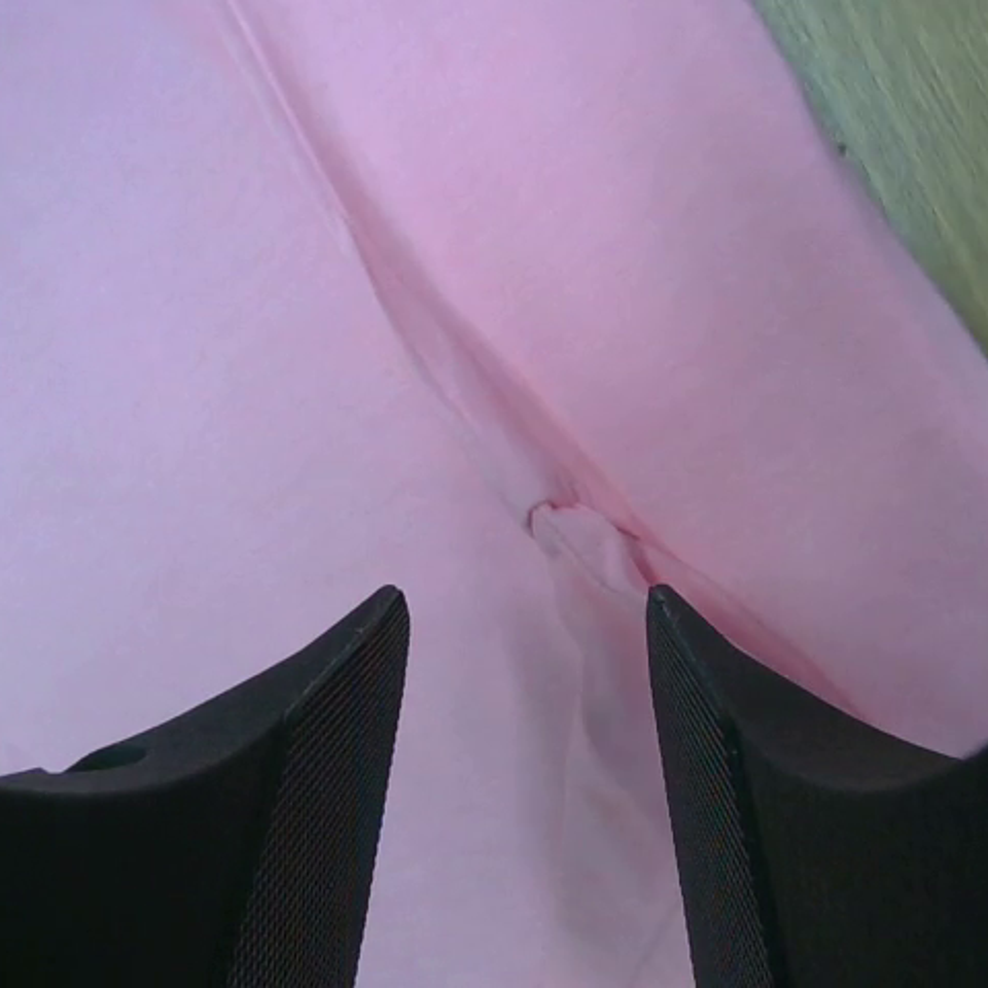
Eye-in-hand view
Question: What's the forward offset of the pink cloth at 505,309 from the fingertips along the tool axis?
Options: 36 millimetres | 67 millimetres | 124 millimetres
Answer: 67 millimetres

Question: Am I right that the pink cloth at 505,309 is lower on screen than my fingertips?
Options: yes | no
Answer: no

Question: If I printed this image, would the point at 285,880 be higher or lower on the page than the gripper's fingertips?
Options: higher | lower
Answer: lower

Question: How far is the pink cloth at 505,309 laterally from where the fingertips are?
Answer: left 5 millimetres

